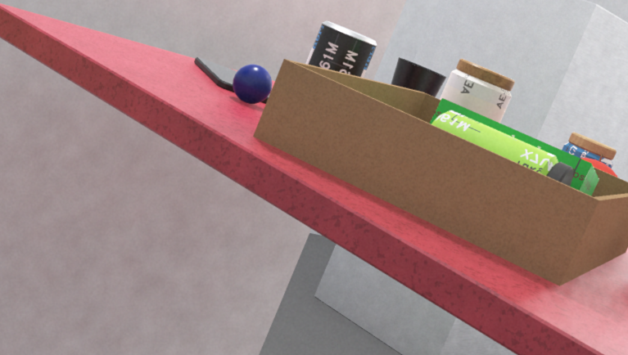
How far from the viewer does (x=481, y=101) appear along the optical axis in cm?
128.9

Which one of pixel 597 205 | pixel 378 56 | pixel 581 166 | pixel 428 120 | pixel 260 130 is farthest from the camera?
pixel 378 56

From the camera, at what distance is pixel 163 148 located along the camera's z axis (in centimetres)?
159.5

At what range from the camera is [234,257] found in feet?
5.980

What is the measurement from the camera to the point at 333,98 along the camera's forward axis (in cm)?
90.7

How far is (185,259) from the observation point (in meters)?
1.734

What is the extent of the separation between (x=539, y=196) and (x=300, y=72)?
236 mm

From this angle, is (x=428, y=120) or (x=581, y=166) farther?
(x=428, y=120)

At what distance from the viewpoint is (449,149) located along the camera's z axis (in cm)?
86.5

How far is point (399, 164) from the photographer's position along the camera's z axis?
882 millimetres

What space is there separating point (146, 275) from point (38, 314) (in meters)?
0.198

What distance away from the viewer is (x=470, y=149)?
85.7 centimetres

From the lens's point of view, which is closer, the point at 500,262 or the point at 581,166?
the point at 500,262

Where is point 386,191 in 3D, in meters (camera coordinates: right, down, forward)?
(0.062, 0.012, 0.887)

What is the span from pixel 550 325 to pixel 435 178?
21.6 centimetres

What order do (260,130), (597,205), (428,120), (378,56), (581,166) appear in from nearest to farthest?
(597,205), (260,130), (581,166), (428,120), (378,56)

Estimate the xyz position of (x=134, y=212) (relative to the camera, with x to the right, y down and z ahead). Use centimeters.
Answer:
(-27.5, 5.3, 160.7)

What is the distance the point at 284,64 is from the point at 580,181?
1.079ft

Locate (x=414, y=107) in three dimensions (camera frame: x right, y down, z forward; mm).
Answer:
(122, -85, 1268)

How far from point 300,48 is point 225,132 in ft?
2.779

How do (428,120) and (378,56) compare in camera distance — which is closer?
(428,120)

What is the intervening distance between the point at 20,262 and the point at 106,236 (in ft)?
0.477

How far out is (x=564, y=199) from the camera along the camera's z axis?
82.6cm
